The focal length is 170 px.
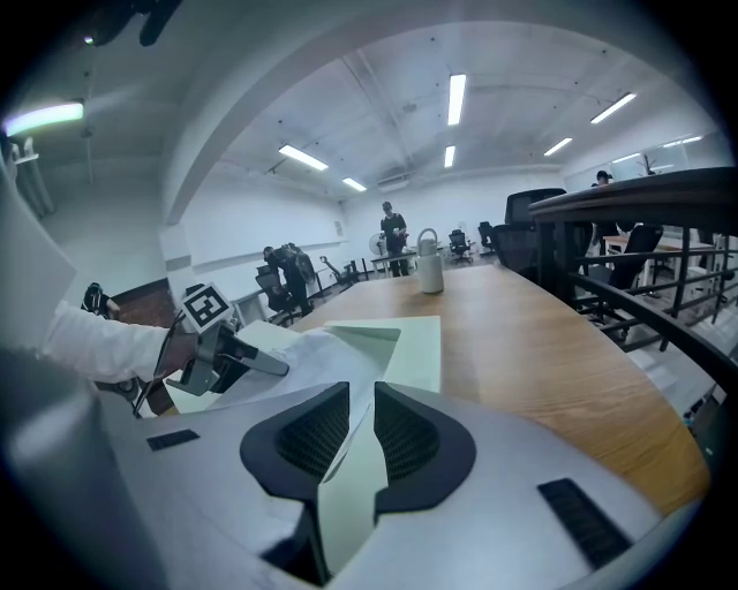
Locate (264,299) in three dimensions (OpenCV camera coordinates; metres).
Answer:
(-1.963, 0.048, 3.086)

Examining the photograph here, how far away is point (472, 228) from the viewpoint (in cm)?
447.1

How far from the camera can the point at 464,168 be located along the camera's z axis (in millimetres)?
4110

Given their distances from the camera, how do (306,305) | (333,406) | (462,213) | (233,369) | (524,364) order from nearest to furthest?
(333,406)
(524,364)
(233,369)
(306,305)
(462,213)

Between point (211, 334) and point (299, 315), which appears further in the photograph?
point (299, 315)

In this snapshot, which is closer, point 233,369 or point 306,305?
point 233,369

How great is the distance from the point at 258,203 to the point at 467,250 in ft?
16.970

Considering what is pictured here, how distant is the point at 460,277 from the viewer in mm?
676

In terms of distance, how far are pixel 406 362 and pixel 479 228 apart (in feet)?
18.563

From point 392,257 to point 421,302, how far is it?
89.23 inches

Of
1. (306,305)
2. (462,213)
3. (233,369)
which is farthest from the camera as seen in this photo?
(462,213)

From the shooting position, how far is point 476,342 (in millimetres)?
274

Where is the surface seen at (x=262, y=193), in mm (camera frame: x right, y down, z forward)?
(-2142, -2127, 2970)

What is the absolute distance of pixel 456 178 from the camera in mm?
4268

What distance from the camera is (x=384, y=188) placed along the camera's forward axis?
4835 millimetres

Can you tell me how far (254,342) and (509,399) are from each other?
518 millimetres

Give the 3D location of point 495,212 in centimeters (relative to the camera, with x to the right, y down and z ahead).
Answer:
(372.6, -244.1, 412.6)

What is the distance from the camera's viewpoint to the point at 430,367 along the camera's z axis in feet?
0.569

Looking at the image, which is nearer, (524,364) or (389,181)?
(524,364)

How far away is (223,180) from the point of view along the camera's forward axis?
222.5 centimetres

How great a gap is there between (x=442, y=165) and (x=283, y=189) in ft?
14.351

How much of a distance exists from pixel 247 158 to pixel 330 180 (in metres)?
2.384

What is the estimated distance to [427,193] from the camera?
4630 mm
